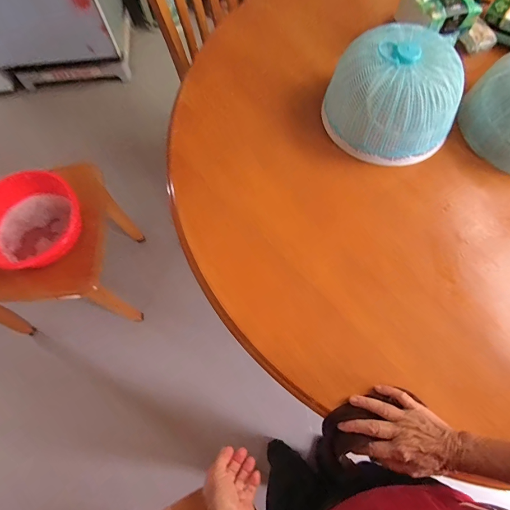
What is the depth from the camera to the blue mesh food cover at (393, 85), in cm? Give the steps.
Edges: (394, 22), (394, 166)
Actual size across the line of sight: about 25.9 cm
Size in the image = 166 - 22 = 144 px
Focal length: about 330 px
Distance from the camera = focal length * actual size / size in the image = 330 * 25.9 / 144 = 59.4 cm
